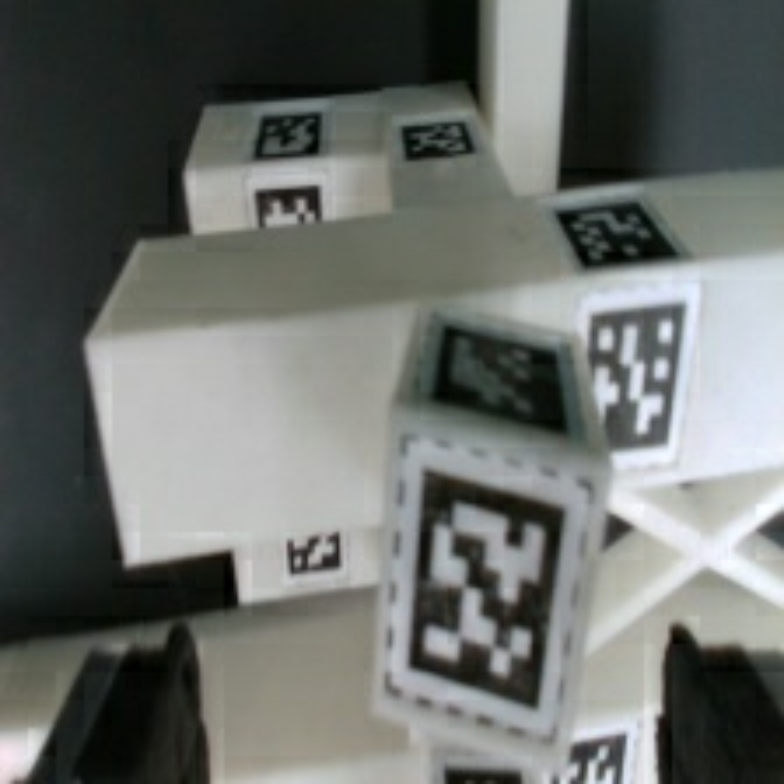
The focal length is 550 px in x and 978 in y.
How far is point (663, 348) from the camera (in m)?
0.115
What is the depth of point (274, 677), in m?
0.187
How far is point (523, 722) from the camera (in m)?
0.085
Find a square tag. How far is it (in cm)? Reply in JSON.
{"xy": [638, 344], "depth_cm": 11.4}
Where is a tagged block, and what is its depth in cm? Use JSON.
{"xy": [498, 481], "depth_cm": 7.8}
